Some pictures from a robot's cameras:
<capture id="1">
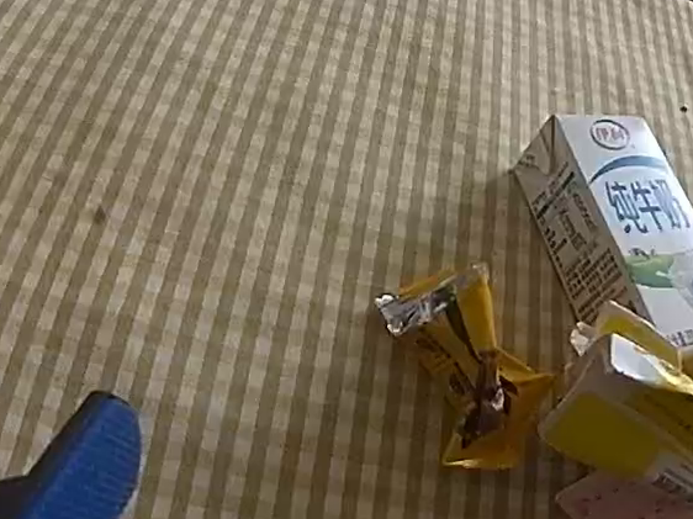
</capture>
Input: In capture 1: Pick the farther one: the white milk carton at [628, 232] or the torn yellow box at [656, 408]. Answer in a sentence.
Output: Comparing how far the white milk carton at [628, 232] and the torn yellow box at [656, 408] are from the camera, the farther is the white milk carton.
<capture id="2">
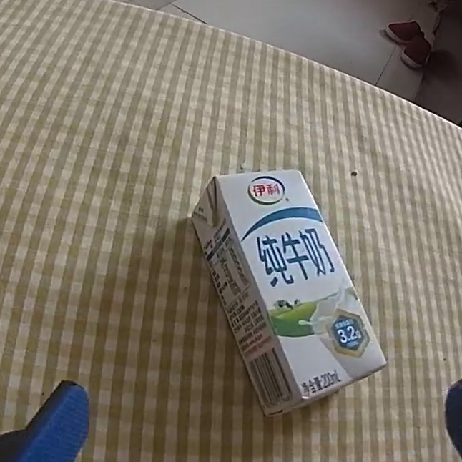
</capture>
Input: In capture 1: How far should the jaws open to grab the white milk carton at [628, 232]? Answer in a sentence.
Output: The white milk carton at [628, 232] is approximately 62 mm in width.
